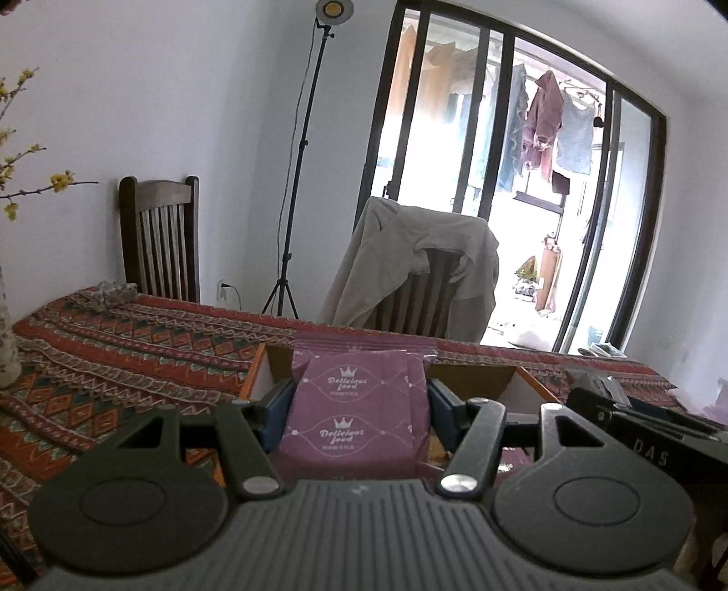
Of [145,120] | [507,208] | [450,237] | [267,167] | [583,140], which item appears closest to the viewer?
[145,120]

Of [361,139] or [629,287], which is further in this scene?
[629,287]

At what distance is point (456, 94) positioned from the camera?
1795mm

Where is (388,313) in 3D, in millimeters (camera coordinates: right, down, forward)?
(95, 38, 1200)

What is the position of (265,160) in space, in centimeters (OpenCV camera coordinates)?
(-51.5, -75.9, 165.5)

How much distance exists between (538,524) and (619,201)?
313.4 cm

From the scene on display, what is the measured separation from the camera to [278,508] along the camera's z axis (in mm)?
52

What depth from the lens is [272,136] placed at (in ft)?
5.30

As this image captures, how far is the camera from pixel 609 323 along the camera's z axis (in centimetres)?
230.1

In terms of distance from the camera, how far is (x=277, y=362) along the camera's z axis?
0.37m

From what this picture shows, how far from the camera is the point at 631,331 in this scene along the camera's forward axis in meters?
2.16

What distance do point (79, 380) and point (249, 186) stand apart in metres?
1.53

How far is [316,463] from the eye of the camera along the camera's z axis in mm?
100

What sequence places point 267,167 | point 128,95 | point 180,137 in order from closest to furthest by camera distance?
point 128,95 < point 180,137 < point 267,167

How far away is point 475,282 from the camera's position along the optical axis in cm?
112.1

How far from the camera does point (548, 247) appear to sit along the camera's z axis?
357.0 cm

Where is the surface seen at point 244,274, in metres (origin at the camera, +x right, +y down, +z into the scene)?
(-0.655, -0.157, 1.820)

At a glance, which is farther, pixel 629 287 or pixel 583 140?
pixel 583 140

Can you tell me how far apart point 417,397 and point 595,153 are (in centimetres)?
342.7

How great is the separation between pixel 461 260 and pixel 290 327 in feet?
2.42

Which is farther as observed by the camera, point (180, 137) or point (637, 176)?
point (637, 176)

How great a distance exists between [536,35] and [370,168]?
1.53m

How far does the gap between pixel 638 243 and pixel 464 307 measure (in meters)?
2.11
